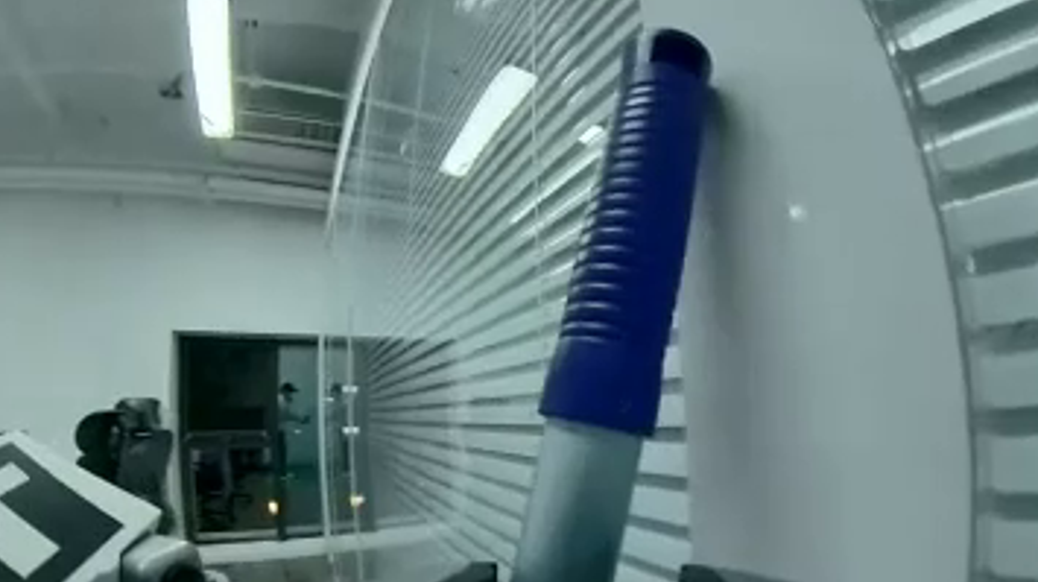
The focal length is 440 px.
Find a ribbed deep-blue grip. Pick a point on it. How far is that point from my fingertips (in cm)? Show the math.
Where the fingertips would meet: at (549, 563), depth: about 10.7 cm
Ribbed deep-blue grip: at (615, 329), depth: about 10.3 cm
Ahead = object depth - fingertip depth = 10.3 - 10.7 = -0.4 cm
Right of the fingertips: about 1.6 cm
Down from the fingertips: about -5.9 cm
Total distance = sqrt(ahead^2 + right^2 + down^2) = sqrt((-0.4)^2 + 1.6^2 + (-5.9)^2) = 6.1 cm
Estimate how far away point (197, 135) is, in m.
2.83
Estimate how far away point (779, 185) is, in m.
0.12
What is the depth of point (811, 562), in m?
0.11
